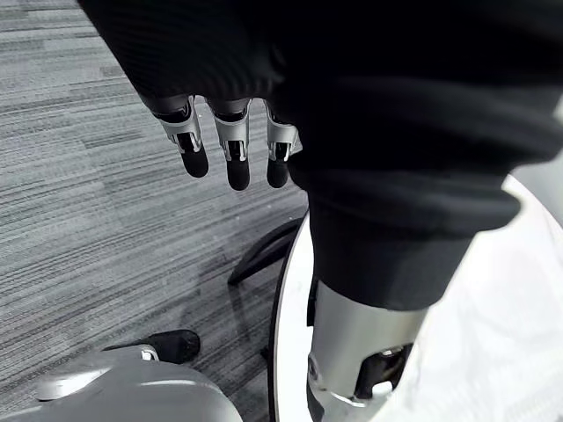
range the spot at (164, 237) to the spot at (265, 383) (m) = 0.409
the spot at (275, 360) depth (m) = 0.266
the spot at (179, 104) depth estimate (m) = 0.113
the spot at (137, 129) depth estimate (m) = 0.693
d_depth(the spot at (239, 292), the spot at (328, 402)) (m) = 0.578
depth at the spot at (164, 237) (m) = 0.633
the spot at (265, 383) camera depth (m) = 0.611
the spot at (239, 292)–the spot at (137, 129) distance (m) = 0.494
